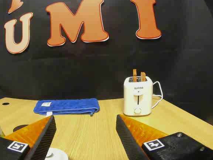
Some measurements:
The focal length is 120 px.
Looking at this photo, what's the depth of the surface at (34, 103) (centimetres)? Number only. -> 68.3
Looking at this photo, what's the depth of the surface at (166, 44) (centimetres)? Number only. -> 62.4
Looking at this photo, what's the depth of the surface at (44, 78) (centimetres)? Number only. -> 71.6
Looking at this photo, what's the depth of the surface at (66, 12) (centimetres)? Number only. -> 61.0
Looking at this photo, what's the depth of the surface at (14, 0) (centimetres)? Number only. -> 56.2
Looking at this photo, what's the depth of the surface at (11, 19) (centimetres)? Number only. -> 60.7
